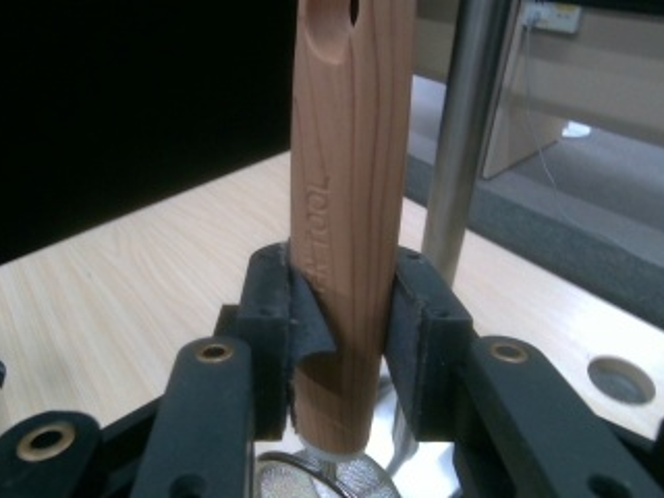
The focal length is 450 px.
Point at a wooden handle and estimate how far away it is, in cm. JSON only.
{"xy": [351, 79], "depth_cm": 7.5}
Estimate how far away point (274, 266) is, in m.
0.092
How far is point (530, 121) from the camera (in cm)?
201.8
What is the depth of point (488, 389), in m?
0.064
